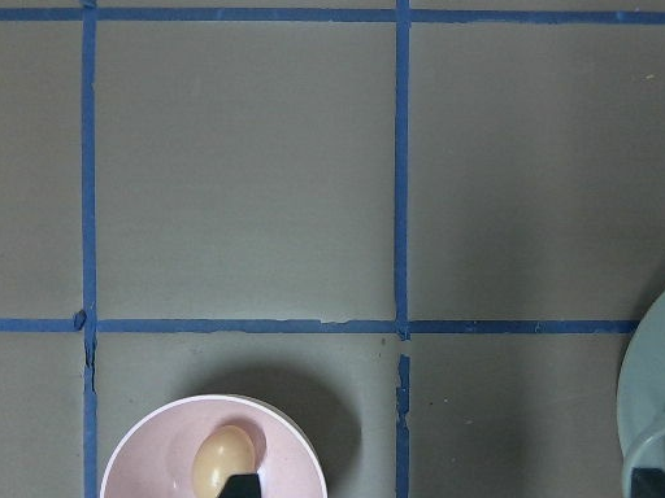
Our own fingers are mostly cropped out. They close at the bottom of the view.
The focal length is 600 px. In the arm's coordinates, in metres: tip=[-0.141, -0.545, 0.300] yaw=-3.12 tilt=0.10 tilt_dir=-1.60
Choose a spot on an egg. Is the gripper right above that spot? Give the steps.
Egg: at (225, 454)
Spot straight below the gripper: (409, 344)
Offset right in the image ≈ -0.134 m
Offset up in the image ≈ -0.074 m
Image right, in the arm's axes = (cos(yaw), sin(yaw)) = (cos(-3.12), sin(-3.12)) = (-1.000, -0.022)
Image up, in the arm's axes = (-sin(yaw), cos(yaw)) = (0.022, -1.000)
Move = offset right × image right + offset up × image up = -0.134 × (-1.000, -0.022) + (-0.074) × (0.022, -1.000) = (0.132, 0.077) m
Goal = tip + move = (-0.141, -0.545) + (0.132, 0.077) = (-0.009, -0.468) m
Length of the move = √(0.132² + 0.077²) = 0.153 m
Lined up (within 0.02 m)? 0.153 ≥ 0.02, so no
